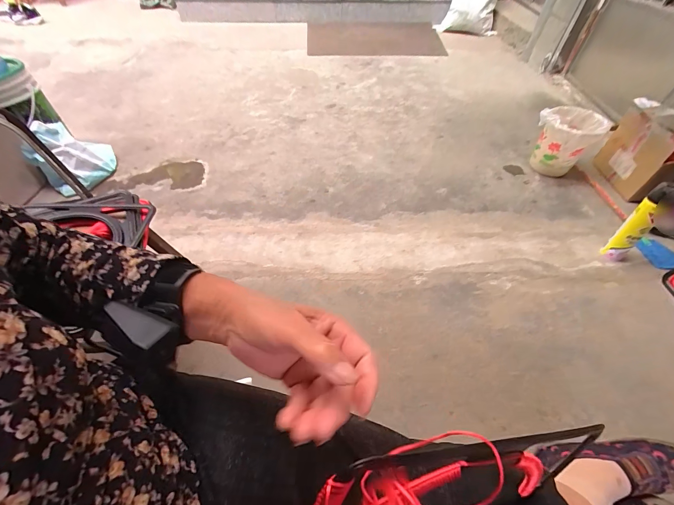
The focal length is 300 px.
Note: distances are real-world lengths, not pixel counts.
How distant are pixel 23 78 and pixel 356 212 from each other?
4.858ft

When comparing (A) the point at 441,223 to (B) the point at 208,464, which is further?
(A) the point at 441,223

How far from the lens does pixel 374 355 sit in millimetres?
799

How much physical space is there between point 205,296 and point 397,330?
69.7 cm

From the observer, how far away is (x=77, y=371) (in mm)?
196

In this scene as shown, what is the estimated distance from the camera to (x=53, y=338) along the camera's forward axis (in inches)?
7.58

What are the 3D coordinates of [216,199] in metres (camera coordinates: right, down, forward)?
(-0.540, -0.241, 1.331)

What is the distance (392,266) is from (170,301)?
818mm

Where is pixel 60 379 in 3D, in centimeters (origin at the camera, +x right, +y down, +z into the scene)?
(-17.0, 7.9, 18.2)

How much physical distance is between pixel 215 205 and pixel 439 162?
105.9 centimetres

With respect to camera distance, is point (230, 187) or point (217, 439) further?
point (230, 187)

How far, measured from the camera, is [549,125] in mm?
1170

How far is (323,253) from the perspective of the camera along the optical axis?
104.8 centimetres

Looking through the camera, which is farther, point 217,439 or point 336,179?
point 336,179

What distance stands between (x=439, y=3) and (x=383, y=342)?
6.804 ft

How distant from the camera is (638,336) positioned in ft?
2.750

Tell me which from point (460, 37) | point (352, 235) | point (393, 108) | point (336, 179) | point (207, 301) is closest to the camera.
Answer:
point (207, 301)

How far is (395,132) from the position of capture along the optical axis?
1.580 m

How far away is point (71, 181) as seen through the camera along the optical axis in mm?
1019

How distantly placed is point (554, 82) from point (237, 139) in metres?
1.881

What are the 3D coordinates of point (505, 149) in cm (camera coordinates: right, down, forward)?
(83.6, -50.9, 146.5)

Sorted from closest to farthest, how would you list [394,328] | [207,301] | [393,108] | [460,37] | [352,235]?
1. [207,301]
2. [394,328]
3. [352,235]
4. [393,108]
5. [460,37]

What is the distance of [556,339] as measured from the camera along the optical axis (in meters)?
0.830
